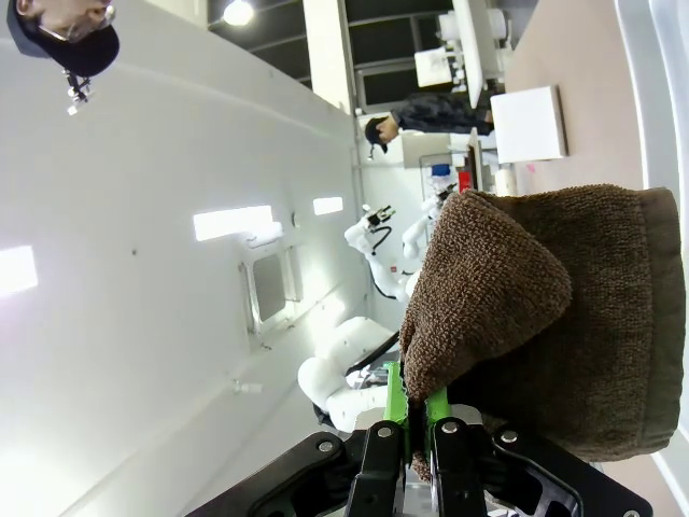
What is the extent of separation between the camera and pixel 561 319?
117 millimetres

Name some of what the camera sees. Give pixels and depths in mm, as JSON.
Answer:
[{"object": "cloth", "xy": [538, 312], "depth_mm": 110}]

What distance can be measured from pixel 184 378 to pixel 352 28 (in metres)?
5.68

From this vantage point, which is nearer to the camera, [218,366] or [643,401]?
[643,401]

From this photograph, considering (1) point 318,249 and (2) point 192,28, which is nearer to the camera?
(2) point 192,28

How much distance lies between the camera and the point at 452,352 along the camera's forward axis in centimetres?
11.4

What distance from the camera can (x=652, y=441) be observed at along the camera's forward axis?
0.10m

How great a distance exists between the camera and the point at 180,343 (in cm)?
231.1

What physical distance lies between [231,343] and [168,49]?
218.6cm

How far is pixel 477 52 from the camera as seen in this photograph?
4.804 feet

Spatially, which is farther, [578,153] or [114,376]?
[114,376]

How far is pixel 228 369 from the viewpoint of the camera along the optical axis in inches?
108.89

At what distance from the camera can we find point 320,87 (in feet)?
18.24

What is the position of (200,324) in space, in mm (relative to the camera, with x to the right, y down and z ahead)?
(-934, 368, 2529)

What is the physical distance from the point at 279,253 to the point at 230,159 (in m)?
1.07

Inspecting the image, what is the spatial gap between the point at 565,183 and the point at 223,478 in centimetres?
281.2

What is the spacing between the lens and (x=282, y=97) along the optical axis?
156.58 inches

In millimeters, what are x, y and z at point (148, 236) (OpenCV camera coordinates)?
(-1116, -198, 2110)
